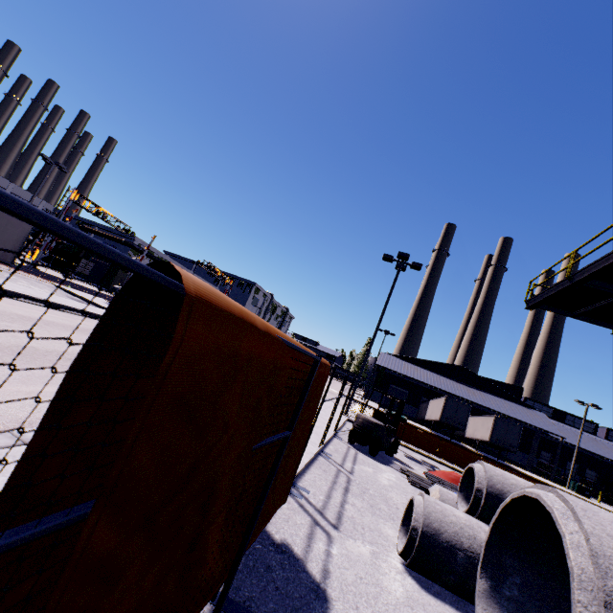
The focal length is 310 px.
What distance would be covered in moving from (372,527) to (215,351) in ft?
19.3

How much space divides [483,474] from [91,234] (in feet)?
232

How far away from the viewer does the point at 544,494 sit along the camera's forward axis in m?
3.17

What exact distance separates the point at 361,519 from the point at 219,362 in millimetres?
5834

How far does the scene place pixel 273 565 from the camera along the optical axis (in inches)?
133

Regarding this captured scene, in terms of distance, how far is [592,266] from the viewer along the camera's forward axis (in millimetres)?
8883

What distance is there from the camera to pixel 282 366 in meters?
1.82

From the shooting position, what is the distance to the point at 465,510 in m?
5.07

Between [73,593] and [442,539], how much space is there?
16.8 ft

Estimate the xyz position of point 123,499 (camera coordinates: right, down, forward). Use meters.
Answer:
(-0.47, 0.49, 0.78)

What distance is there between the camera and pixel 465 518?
4.64 metres

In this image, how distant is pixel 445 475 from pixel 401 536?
7395 millimetres

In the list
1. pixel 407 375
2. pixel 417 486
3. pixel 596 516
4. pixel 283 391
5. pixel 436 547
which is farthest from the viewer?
pixel 407 375

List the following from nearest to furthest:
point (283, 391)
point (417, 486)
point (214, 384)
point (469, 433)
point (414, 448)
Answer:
1. point (214, 384)
2. point (283, 391)
3. point (417, 486)
4. point (414, 448)
5. point (469, 433)

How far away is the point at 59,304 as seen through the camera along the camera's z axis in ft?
48.5

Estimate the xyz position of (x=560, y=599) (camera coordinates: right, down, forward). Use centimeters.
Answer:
(299, 344, 360)

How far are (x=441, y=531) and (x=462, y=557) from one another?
1.20ft

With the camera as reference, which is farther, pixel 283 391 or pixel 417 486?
pixel 417 486

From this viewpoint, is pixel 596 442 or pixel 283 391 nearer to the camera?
pixel 283 391

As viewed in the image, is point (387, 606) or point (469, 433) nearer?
point (387, 606)

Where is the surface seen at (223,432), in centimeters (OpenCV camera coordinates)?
(-35, 53, 130)

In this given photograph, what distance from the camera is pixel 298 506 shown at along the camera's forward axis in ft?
16.3

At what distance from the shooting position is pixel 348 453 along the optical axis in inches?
384
